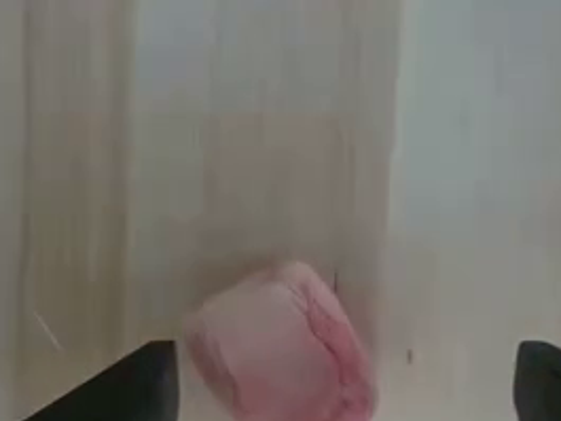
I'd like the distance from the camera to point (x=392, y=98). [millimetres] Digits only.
119
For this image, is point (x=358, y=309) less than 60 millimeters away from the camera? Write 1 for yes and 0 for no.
0
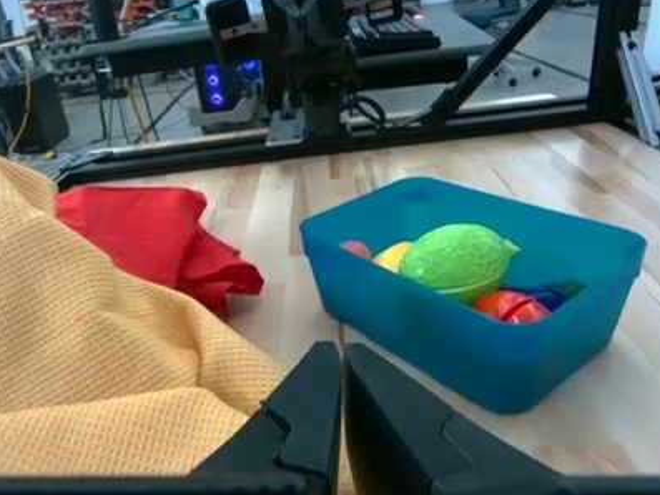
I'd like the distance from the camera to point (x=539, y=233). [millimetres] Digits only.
387
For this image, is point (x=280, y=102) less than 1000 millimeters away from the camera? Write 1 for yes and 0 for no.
1
